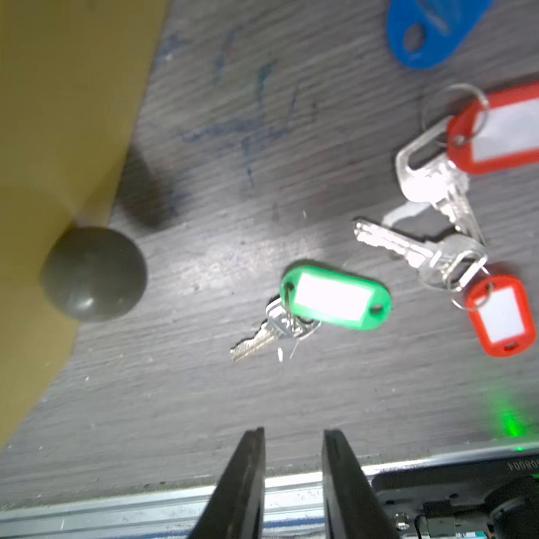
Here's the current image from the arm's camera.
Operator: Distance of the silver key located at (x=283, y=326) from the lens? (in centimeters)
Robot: Depth: 14.1 cm.
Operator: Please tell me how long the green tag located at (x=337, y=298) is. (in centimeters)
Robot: About 4.8 cm, I think.
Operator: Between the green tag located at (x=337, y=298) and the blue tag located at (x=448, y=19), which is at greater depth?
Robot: The green tag, I'd say.
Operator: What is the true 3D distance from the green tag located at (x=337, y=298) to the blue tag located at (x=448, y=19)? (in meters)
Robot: It comes to 0.091 m.
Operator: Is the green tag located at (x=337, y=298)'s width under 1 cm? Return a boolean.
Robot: False
